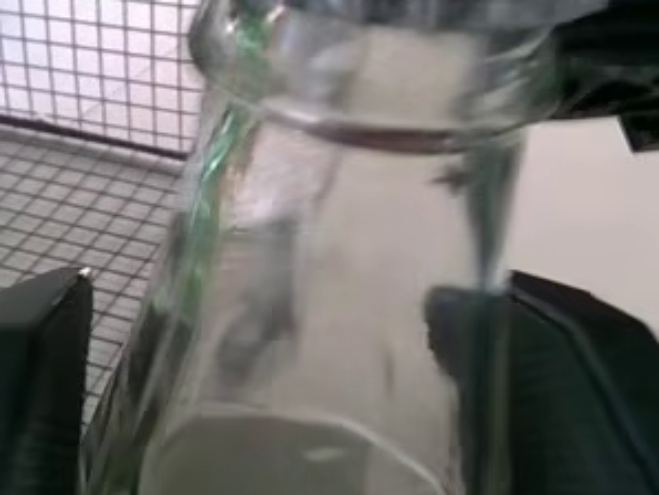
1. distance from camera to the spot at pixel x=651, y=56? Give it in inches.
Along the camera's viewing axis, the spot at pixel x=651, y=56 is 4.9 inches out.
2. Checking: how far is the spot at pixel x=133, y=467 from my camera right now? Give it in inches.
The estimated depth of the spot at pixel x=133, y=467 from the camera is 3.3 inches.
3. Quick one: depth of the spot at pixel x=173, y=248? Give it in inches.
The depth of the spot at pixel x=173, y=248 is 3.2 inches.
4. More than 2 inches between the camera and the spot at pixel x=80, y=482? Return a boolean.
true
